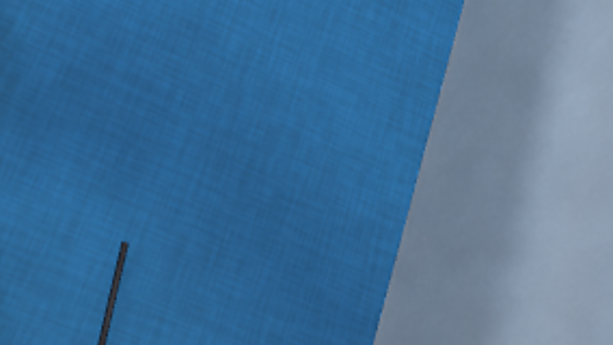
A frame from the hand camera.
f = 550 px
distance camera the spot at pixel column 573, row 18
Tell me briefly.
Around 596 millimetres.

Which is the more faraway one, the spot at pixel column 527, row 52 or the hex key near column 109, row 318? Tell me briefly.
I'd go with the spot at pixel column 527, row 52.

what is distance between the hex key near column 109, row 318 and the spot at pixel column 443, row 330
Tell me briefly.
Straight line: 353 millimetres.

From this vantage point, how far off is the spot at pixel column 264, row 1? Tell me briefly.
380 millimetres from the camera.

Now find how far the spot at pixel column 292, row 160 is from the spot at pixel column 5, row 74. Tell me briefly.
About 183 millimetres apart.

